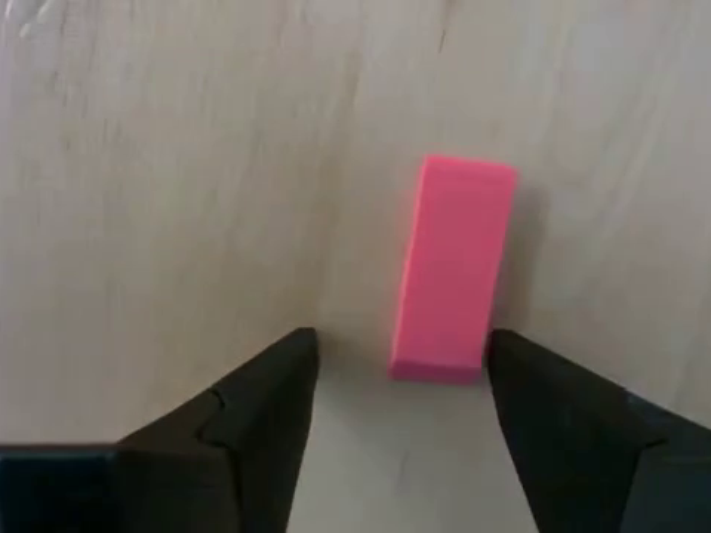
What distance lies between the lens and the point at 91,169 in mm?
98

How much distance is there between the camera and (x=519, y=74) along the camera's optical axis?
95 mm

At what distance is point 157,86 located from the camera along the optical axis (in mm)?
95

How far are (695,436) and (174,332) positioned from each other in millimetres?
93

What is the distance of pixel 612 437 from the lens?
62 mm

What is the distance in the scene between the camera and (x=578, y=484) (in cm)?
6.9

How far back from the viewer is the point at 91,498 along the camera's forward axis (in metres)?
0.034

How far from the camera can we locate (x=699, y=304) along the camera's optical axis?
102 millimetres

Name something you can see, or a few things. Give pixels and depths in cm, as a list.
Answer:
- table [128, 209]: 9.9 cm

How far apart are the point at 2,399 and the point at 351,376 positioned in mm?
77

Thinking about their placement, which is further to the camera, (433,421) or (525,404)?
(433,421)

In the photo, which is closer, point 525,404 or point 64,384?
point 525,404

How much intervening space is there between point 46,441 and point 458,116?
4.48 inches

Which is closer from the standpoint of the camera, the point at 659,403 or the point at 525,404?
the point at 525,404

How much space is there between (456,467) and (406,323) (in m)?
0.039

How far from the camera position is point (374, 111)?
96 millimetres

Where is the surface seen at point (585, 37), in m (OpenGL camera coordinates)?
(0.046, 0.045, -0.094)

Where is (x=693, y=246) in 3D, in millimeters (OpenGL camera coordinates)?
(73, 4, -100)
